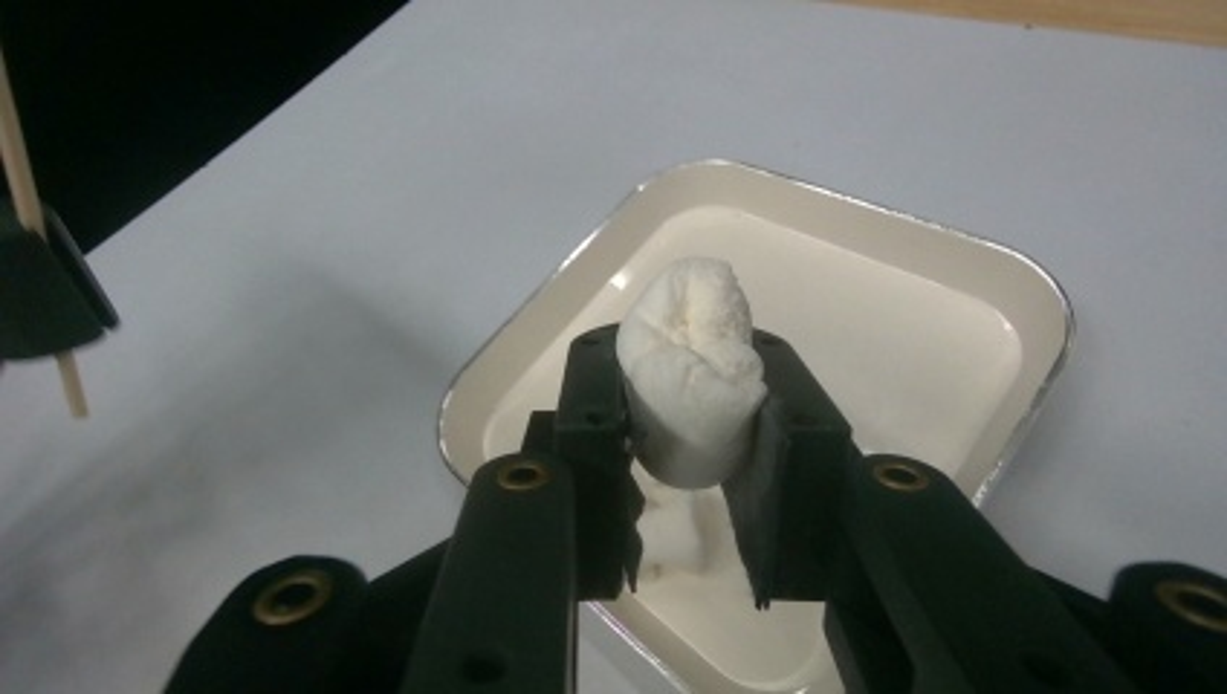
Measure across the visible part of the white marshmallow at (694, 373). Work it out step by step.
Physical size ~ 2.0 cm
Opposite edges: (625, 386), (759, 361)
Size in the image = sqrt((759 - 625)**2 + (386 - 361)**2) = 136 px
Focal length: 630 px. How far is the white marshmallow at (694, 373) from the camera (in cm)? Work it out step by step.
Depth = focal length * physical size / size in the image = 630 * 2.0 / 136 = 9.3 cm
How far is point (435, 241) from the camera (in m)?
0.295
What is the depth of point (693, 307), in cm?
9.6
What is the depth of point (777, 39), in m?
0.305
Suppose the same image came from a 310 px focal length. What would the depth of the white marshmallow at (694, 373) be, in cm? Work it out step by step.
Depth = focal length * physical size / size in the image = 310 * 2.0 / 136 = 4.6 cm
